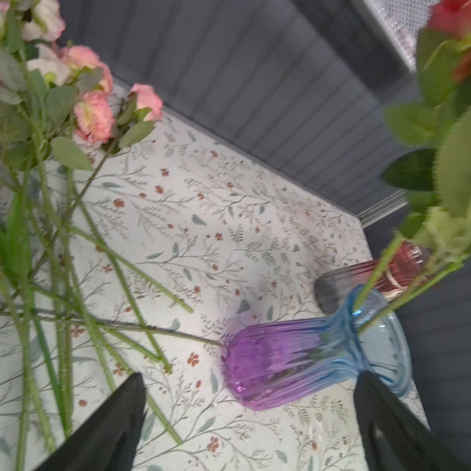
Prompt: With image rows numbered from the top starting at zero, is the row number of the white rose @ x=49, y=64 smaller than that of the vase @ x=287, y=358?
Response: Yes.

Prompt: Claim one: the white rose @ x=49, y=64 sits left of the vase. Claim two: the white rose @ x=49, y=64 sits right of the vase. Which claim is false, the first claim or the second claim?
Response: The second claim.

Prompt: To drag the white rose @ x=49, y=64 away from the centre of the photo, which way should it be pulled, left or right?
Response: Left.

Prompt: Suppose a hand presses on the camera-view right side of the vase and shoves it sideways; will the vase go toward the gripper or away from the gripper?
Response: Toward the gripper.

